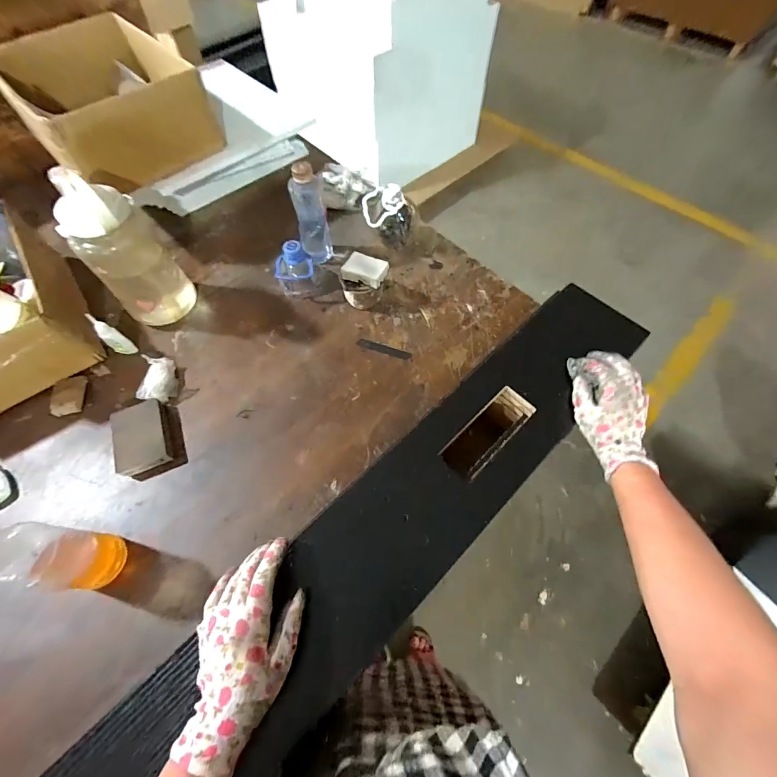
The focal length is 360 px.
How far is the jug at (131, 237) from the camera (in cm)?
56.0
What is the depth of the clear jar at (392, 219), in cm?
70.8
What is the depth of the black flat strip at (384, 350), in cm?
63.5
